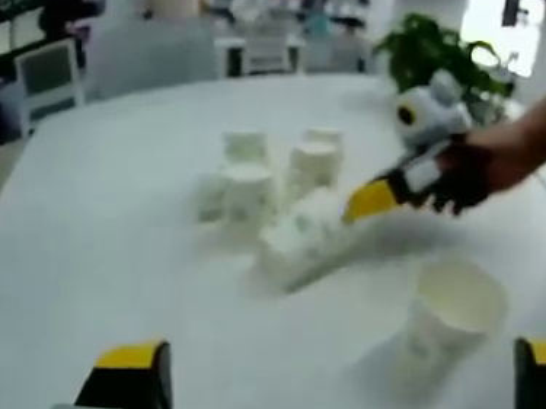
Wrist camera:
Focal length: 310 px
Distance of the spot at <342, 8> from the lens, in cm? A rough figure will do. 489 centimeters
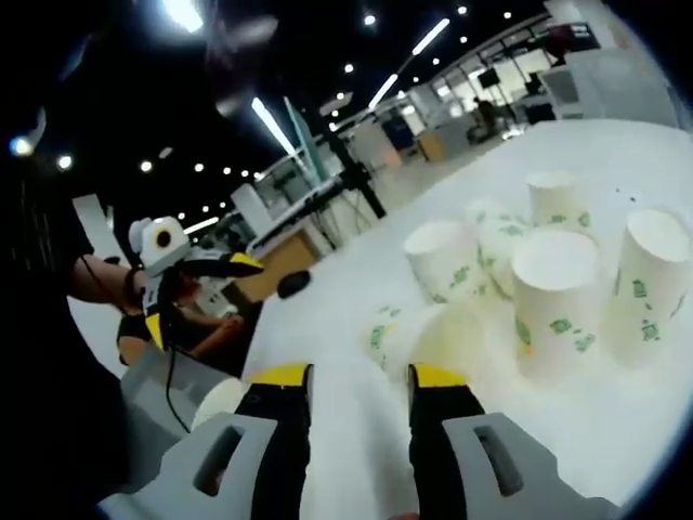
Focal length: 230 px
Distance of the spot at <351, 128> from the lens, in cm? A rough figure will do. 500 centimeters
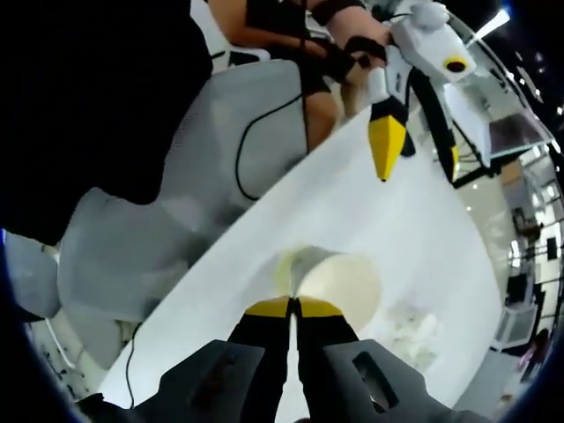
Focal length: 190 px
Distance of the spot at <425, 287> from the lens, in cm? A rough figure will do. 30 centimeters
